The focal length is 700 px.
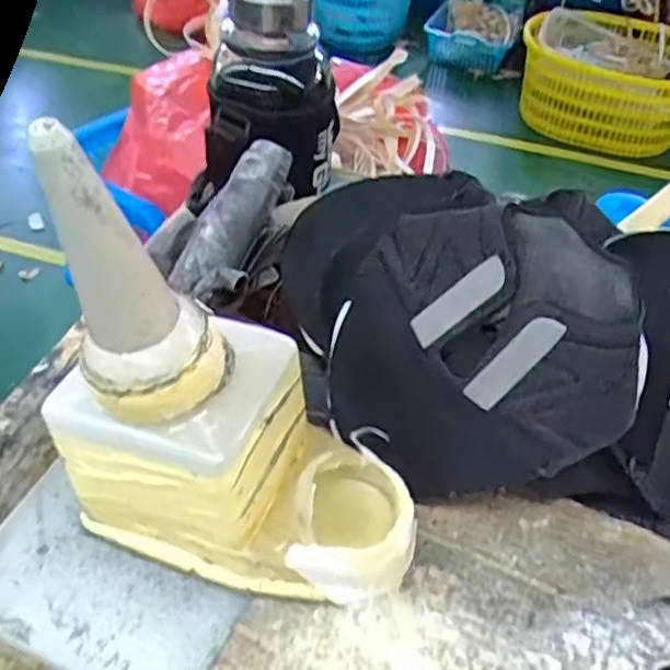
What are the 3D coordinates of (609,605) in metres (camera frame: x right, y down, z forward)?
(0.168, 0.166, 0.427)

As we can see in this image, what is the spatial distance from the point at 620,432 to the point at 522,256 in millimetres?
124

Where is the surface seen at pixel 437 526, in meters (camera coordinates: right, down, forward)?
(0.068, 0.127, 0.463)

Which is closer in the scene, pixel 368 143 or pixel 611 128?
pixel 368 143

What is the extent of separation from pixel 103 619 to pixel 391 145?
0.734 m

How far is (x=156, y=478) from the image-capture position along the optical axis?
1.213ft

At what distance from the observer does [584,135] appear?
2366 millimetres

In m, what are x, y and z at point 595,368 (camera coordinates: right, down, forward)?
(0.156, 0.020, 0.418)

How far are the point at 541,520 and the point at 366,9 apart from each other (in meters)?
2.493

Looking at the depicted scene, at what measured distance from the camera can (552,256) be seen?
1.354 ft

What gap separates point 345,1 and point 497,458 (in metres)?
2.392

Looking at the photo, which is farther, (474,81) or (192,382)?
(474,81)

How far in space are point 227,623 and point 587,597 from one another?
22.1 cm

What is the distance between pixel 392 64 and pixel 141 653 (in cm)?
85.1

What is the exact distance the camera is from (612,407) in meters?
0.423

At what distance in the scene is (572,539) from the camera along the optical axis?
0.458 metres

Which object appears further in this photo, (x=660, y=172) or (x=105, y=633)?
(x=660, y=172)

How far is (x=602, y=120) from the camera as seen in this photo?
7.515 ft

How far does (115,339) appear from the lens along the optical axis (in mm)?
337

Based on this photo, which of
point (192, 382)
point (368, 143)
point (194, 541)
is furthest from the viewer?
point (368, 143)

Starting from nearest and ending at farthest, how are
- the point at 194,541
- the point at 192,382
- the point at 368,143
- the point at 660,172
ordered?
the point at 192,382 < the point at 194,541 < the point at 368,143 < the point at 660,172

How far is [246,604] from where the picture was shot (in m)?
0.420

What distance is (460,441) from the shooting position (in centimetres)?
44.4
